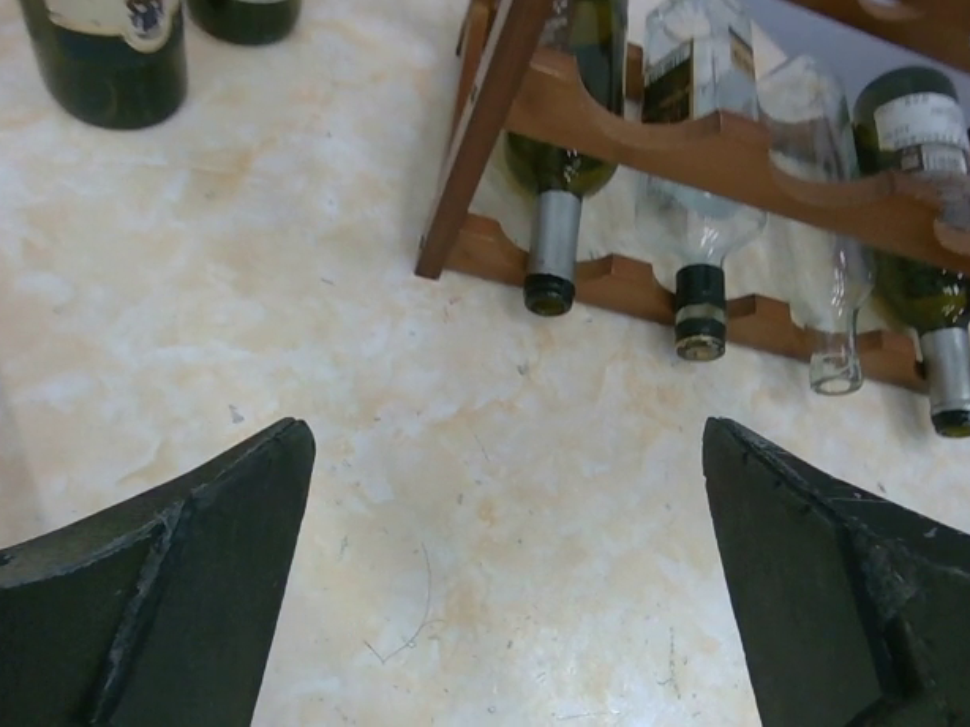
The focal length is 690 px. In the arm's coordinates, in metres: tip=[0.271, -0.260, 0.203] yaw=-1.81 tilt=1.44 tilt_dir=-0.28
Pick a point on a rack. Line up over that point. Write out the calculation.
Rack: pixel (939, 11)
Going straight down, the gripper lands at: (387, 610)
Offset right in the picture ~ 0.153 m
Offset up in the picture ~ 0.171 m
Picture right, in the arm's axes = (cos(yaw), sin(yaw)) = (cos(-1.81), sin(-1.81)) = (-0.237, -0.972)
Picture up, in the arm's axes = (-sin(yaw), cos(yaw)) = (0.972, -0.237)
Move = offset right * picture right + offset up * picture up = 0.153 * (-0.237, -0.972) + 0.171 * (0.972, -0.237) = (0.130, -0.189) m
Target = tip + move = (0.271, -0.260) + (0.130, -0.189) = (0.401, -0.449) m
Length of the move = sqrt(0.130**2 + (-0.189)**2) = 0.229 m
Lined up before the move (within 0.02 m)? 0.229 >= 0.02, so no
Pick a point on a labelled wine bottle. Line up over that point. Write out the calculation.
Labelled wine bottle: pixel (245, 0)
Going straight down, the gripper lands at: (387, 610)
Offset right in the picture ~ -0.124 m
Offset up in the picture ~ 0.333 m
Picture right, in the arm's axes = (cos(yaw), sin(yaw)) = (cos(-1.81), sin(-1.81)) = (-0.237, -0.972)
Picture up, in the arm's axes = (-sin(yaw), cos(yaw)) = (0.972, -0.237)
Move = offset right * picture right + offset up * picture up = -0.124 * (-0.237, -0.972) + 0.333 * (0.972, -0.237) = (0.353, 0.042) m
Target = tip + move = (0.271, -0.260) + (0.353, 0.042) = (0.624, -0.218) m
Length of the move = sqrt(0.353**2 + 0.042**2) = 0.355 m
Lined up before the move (within 0.02 m)? 0.355 >= 0.02, so no
